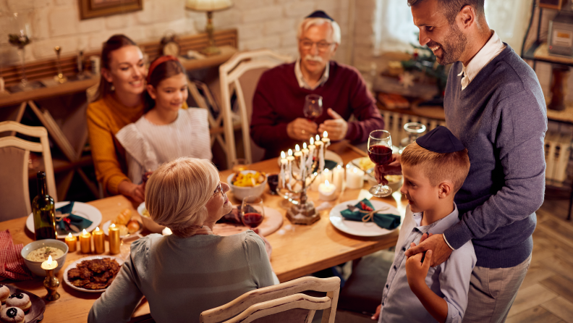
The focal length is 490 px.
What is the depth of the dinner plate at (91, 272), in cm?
171.9
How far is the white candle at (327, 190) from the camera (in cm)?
216.6
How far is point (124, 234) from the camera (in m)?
1.970
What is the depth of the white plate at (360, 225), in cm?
195.4
